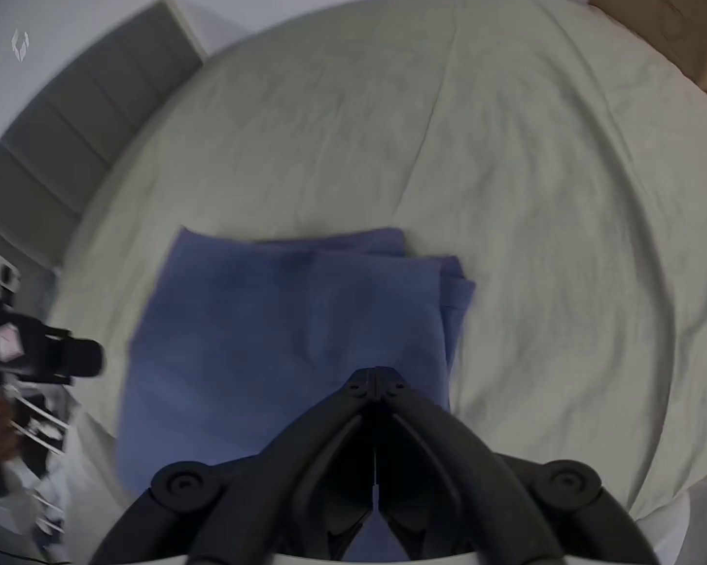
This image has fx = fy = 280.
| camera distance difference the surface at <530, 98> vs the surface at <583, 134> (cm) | 3 |
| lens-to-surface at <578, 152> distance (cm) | 17 |
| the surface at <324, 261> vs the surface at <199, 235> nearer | surface at <324, 261> |
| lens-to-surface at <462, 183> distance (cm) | 19 |
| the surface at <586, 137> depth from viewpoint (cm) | 17 |
